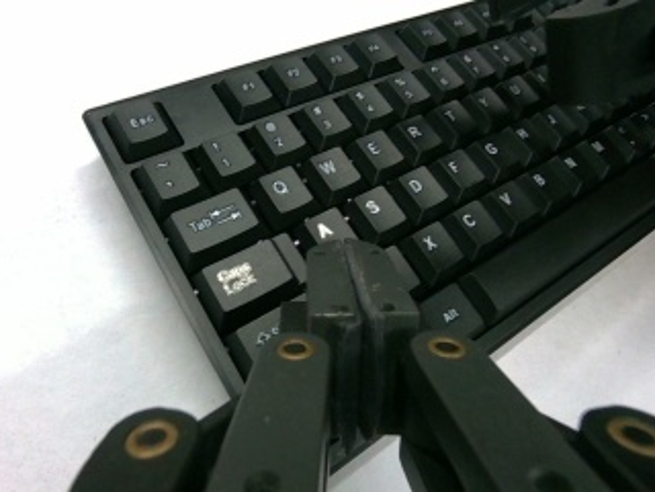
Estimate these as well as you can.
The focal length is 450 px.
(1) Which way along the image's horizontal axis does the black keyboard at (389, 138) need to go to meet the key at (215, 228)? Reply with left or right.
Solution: Left
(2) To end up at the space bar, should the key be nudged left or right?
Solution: Right
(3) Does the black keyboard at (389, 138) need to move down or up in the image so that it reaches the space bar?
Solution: Down
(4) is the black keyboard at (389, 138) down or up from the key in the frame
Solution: Up
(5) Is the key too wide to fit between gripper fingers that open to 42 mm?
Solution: No
